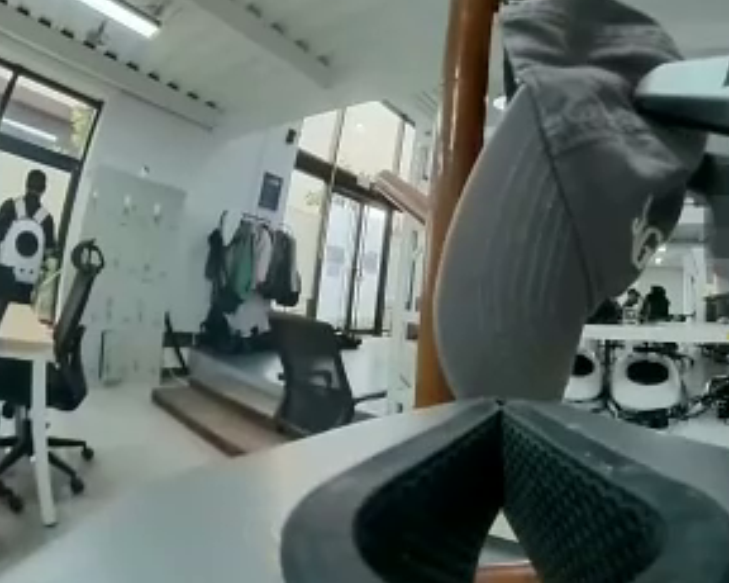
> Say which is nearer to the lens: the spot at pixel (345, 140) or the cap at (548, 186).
the cap at (548, 186)
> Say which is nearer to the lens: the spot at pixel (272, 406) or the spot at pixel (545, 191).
the spot at pixel (545, 191)
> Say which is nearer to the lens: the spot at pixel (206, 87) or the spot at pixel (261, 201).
the spot at pixel (206, 87)
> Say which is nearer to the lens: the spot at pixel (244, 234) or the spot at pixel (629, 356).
the spot at pixel (629, 356)
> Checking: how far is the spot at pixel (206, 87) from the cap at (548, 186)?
432cm
